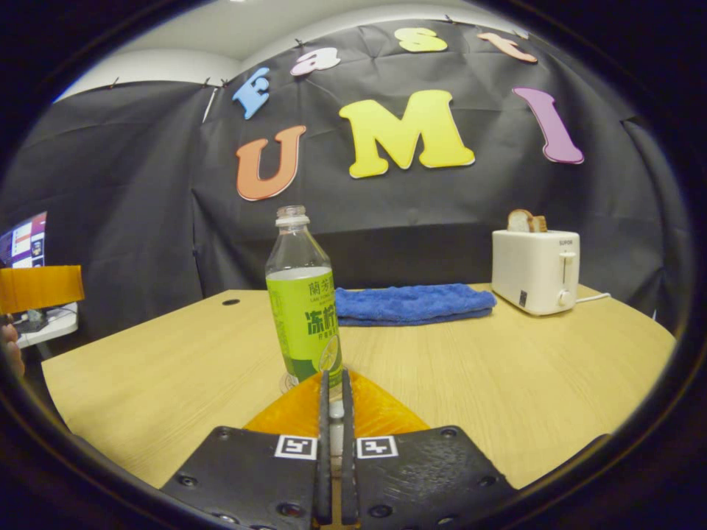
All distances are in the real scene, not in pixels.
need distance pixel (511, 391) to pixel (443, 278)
~44.3 cm
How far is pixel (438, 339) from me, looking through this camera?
~33.2 cm
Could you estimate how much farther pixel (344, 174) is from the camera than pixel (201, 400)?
~45.0 cm
